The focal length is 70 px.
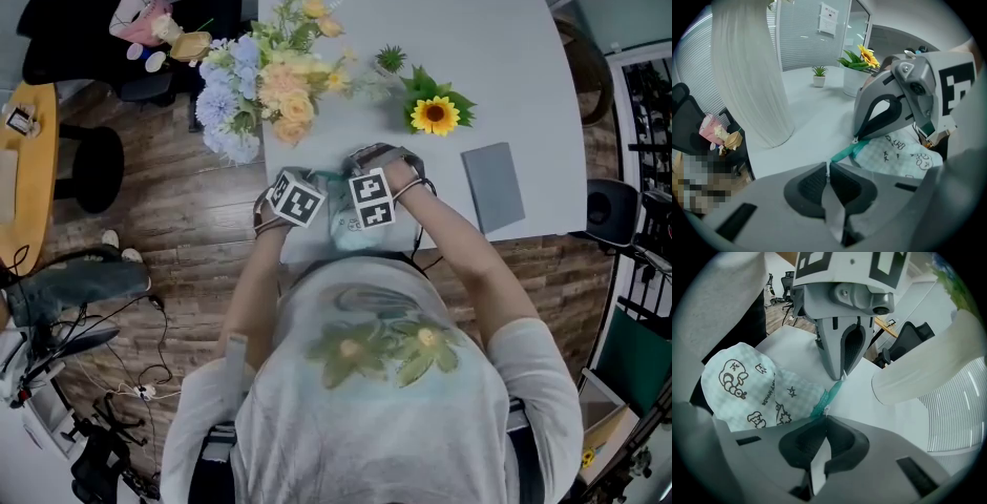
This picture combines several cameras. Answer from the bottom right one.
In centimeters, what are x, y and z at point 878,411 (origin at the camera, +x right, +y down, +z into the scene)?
(10.9, 7.3, 13.7)

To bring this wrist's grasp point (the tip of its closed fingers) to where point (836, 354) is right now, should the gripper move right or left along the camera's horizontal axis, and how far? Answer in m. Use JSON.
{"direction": "right", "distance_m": 0.018}

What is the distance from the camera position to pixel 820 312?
54mm

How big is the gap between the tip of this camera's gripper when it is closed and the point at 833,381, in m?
0.059

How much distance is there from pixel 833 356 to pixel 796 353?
0.089 m

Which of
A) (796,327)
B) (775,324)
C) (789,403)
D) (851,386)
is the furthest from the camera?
(775,324)

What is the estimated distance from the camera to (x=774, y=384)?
0.257 ft

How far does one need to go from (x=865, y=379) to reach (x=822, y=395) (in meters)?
0.118

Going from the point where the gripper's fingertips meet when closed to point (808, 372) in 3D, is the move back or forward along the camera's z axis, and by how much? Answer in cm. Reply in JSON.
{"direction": "forward", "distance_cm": 2.5}

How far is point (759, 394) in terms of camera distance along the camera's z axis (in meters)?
0.068

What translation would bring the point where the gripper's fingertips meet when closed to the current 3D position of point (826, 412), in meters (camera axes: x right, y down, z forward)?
(0.005, 0.004, 0.013)

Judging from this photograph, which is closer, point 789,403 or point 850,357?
point 789,403

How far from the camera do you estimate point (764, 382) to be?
0.074 m

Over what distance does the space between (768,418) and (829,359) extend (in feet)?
0.351

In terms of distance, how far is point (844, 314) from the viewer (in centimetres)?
6.1

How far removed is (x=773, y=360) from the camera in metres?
0.121

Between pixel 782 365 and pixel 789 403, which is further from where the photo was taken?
pixel 782 365

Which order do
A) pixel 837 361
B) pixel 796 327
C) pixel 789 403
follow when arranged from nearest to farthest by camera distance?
1. pixel 789 403
2. pixel 837 361
3. pixel 796 327

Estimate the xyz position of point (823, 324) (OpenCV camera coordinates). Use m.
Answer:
(-0.004, -0.053, 0.063)

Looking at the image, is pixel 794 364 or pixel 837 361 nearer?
pixel 837 361

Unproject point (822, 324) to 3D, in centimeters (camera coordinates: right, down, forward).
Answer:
(-0.5, -5.3, 6.3)

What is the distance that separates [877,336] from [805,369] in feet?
4.759

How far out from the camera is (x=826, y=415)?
11.6 cm

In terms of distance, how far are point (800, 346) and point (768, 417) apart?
14.3 cm

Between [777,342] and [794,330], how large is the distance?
0.197 feet

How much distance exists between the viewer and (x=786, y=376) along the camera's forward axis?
0.098 metres

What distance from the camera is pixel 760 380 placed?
7.0 cm
